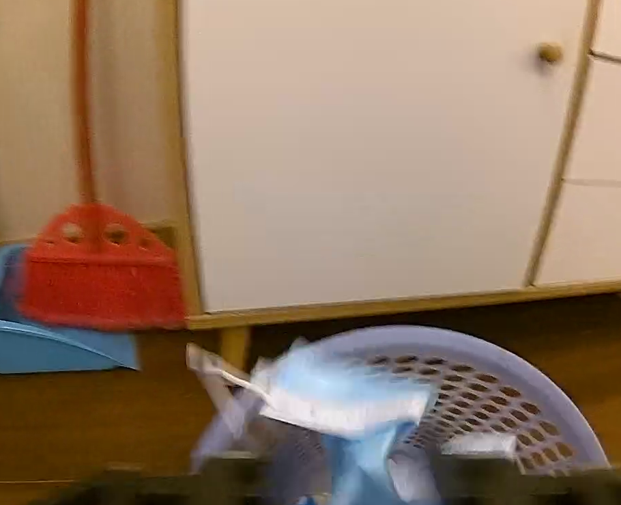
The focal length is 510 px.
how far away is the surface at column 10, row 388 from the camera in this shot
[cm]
56.2 cm
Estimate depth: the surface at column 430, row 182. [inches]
17.9 in
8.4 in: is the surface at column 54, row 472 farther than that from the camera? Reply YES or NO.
YES
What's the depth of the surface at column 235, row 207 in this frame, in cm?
44.2 cm
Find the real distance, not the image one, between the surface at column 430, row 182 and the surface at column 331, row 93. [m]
0.127 m
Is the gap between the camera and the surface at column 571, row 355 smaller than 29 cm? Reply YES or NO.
NO
